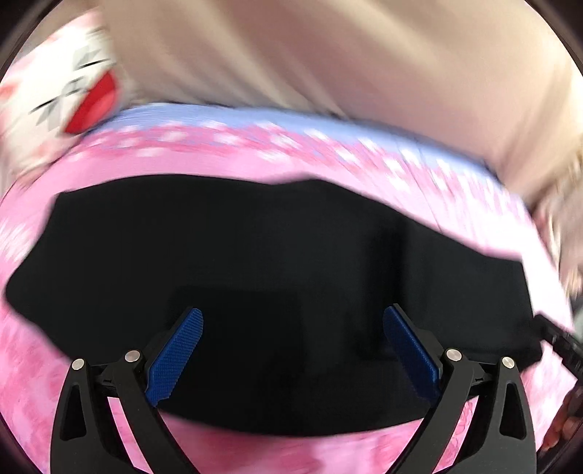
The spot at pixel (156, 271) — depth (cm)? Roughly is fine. 16 centimeters
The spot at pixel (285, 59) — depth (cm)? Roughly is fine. 30 centimeters
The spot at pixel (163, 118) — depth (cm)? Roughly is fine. 37 centimeters
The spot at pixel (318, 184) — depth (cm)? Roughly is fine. 24 centimeters
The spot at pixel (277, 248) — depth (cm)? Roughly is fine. 19 centimeters
